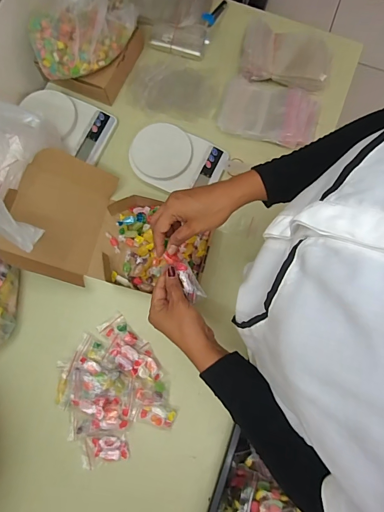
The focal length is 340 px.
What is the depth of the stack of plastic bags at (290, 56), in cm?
70.4
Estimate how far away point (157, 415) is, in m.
0.581
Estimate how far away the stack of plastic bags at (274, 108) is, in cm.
69.9
